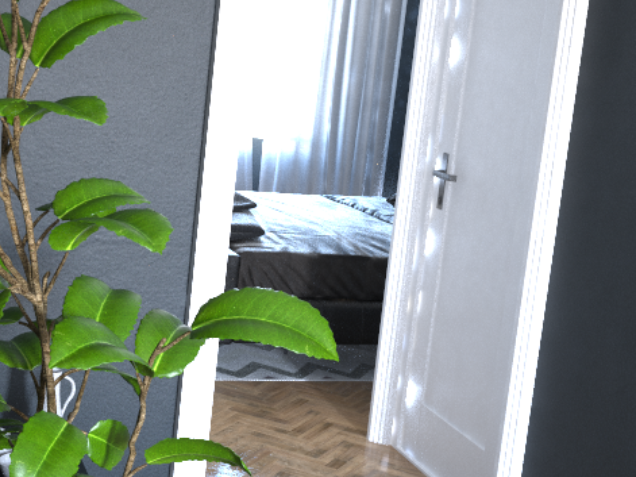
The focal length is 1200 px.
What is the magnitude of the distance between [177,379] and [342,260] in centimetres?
224

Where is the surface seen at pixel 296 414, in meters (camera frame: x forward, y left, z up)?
(4.98, 0.09, -0.72)

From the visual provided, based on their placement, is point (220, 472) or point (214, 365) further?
point (220, 472)

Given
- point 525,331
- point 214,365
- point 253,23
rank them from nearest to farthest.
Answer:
point 214,365
point 525,331
point 253,23

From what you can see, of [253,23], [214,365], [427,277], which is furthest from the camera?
[253,23]

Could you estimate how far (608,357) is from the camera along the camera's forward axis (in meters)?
3.45

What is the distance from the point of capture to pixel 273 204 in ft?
21.1

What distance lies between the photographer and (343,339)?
18.1 feet

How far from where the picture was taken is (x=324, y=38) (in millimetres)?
8191

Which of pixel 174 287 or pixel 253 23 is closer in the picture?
pixel 174 287

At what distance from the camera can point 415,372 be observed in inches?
182

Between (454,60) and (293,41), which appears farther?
(293,41)

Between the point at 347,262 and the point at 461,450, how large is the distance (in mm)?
1505

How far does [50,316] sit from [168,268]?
35 cm

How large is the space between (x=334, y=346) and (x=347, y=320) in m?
3.41

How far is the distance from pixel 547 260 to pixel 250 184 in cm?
462

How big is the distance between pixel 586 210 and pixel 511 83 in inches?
26.3

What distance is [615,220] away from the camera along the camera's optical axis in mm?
3442

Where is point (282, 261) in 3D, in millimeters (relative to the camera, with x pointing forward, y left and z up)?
(5462, 162, -104)

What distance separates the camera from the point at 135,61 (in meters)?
3.19

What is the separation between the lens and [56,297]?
3.24 metres

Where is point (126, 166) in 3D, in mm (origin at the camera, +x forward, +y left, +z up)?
(3235, 523, 195)

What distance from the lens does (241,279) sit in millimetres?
5396
